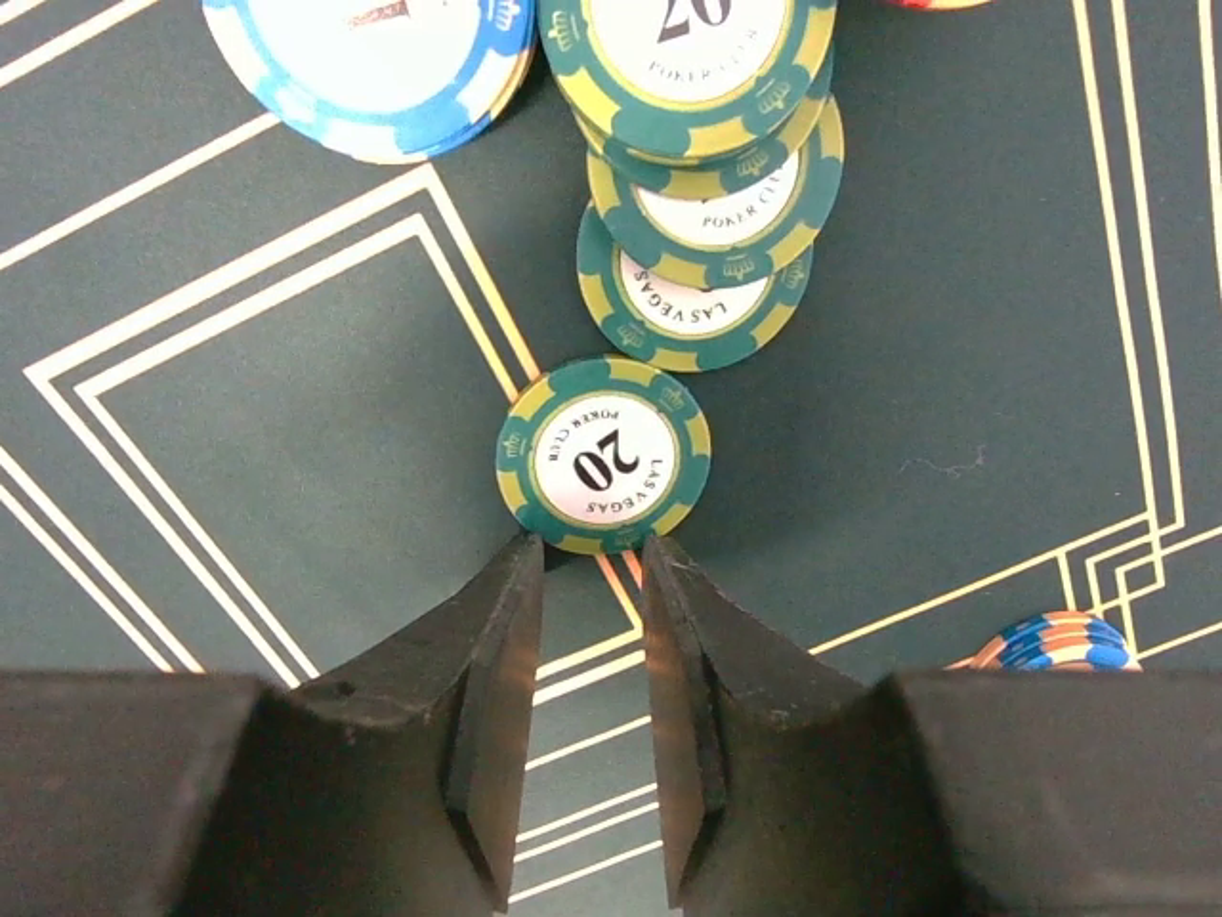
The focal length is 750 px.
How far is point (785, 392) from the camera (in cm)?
14.0
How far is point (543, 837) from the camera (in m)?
0.18
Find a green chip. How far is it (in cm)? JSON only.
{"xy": [604, 447], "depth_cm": 13.8}
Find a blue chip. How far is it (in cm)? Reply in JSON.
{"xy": [392, 85], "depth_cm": 9.5}
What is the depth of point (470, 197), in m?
0.12
